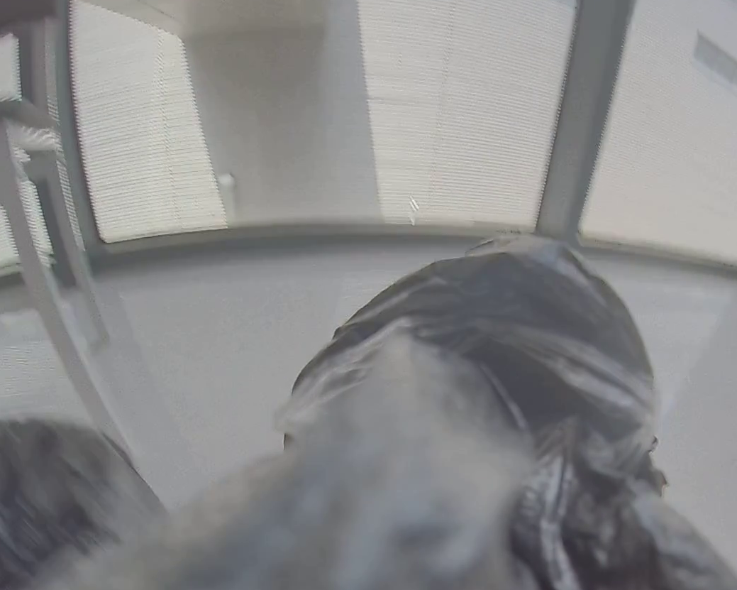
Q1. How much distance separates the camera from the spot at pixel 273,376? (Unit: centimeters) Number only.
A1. 61.0

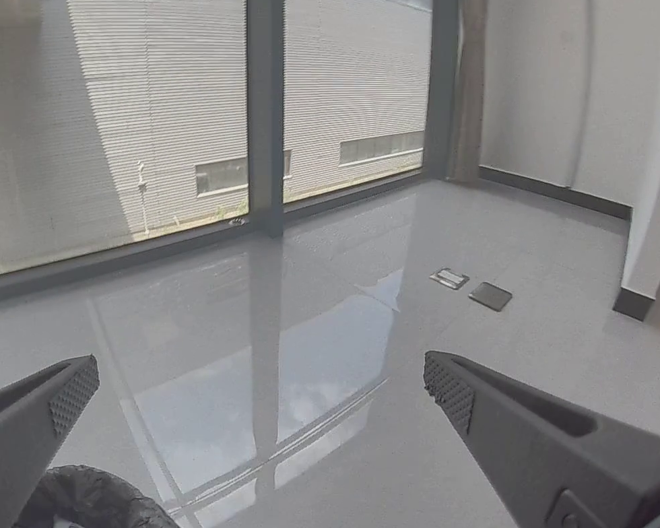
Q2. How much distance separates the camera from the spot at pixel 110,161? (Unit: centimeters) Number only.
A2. 101.8

